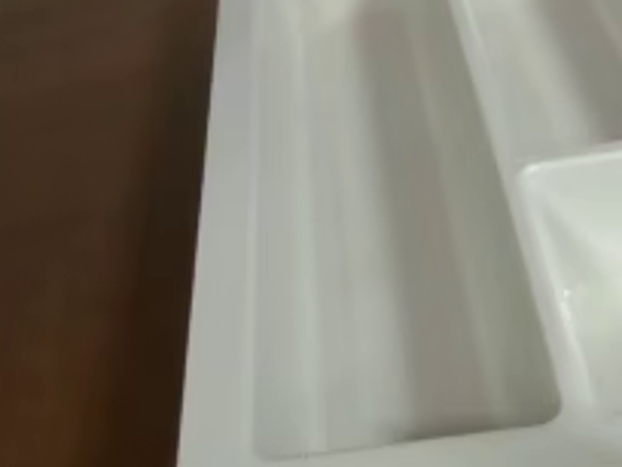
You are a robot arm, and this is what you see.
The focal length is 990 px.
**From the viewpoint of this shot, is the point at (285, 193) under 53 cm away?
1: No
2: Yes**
2

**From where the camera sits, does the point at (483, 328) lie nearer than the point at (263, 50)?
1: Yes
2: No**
1

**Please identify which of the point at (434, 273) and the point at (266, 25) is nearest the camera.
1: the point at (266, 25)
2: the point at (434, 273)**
2

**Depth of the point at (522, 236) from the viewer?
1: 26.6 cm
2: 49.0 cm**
1

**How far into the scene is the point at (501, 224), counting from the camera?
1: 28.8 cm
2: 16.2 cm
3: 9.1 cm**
1

